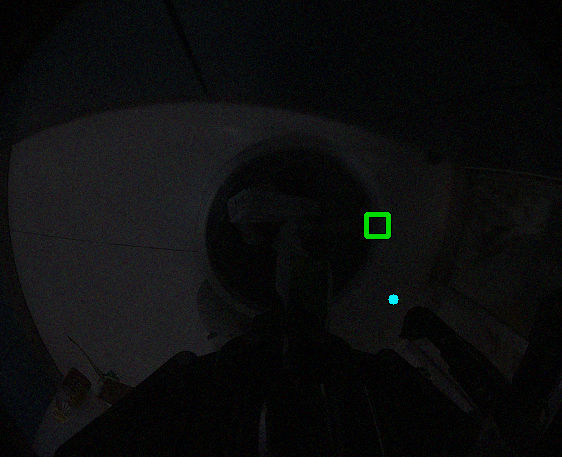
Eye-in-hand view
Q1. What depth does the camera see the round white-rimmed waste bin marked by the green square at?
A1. 11.0 inches

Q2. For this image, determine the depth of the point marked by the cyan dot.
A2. 27.2 inches

